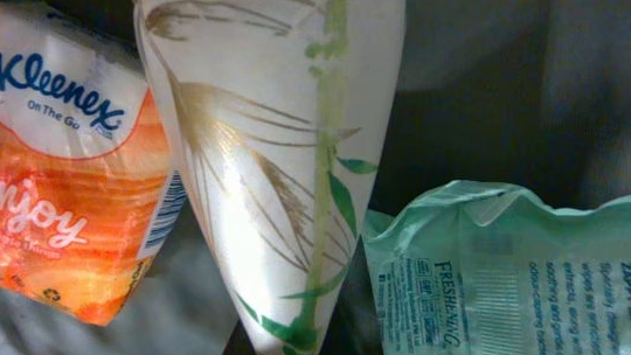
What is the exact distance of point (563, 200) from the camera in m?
0.11

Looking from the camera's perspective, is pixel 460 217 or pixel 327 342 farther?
pixel 460 217

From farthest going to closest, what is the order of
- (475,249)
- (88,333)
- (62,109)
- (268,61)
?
1. (88,333)
2. (475,249)
3. (62,109)
4. (268,61)

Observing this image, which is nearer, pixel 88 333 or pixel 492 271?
pixel 492 271

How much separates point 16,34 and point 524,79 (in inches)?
4.74

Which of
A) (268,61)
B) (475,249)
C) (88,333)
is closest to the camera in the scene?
(268,61)

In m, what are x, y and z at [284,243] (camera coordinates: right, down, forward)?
(-0.005, 0.011, 0.061)

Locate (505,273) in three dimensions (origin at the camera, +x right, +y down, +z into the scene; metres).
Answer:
(0.048, 0.024, 0.098)

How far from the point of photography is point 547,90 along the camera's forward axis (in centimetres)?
10.3

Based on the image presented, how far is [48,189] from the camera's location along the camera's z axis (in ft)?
0.28

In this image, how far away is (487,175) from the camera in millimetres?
110

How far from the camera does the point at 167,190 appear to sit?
0.302ft

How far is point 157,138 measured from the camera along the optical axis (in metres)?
0.08

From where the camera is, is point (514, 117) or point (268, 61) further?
point (514, 117)

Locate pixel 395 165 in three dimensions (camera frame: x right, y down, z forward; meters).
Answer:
(0.023, -0.004, 0.111)

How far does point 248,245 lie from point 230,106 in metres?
0.02

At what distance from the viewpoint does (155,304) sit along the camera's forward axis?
13.0cm

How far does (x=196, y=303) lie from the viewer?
0.13 meters

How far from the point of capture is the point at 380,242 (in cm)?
10.5

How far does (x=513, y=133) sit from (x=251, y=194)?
3.18 inches

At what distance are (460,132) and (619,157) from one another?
0.139ft

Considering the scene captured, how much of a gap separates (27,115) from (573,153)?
137 mm
